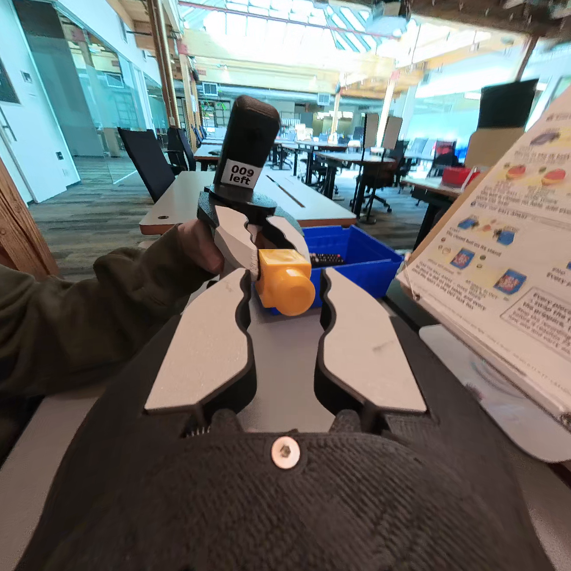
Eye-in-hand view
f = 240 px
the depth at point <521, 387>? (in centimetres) 24.3 centimetres.
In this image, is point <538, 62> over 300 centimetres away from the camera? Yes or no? Yes.
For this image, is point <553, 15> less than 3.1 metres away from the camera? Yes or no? No.
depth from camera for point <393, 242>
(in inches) 108.5 inches.
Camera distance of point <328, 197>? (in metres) 4.164 metres.
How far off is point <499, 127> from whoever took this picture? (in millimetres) 1420 millimetres.
